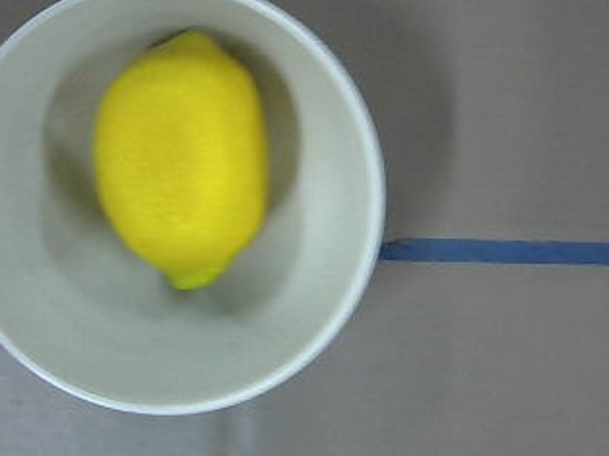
Prompt: To drag the lemon toward the middle of the image, which side of it do you hold, right or left?
Response: right

Prompt: If the lemon gets towed away from the middle of the image, which side goes first, left or right?
Response: left

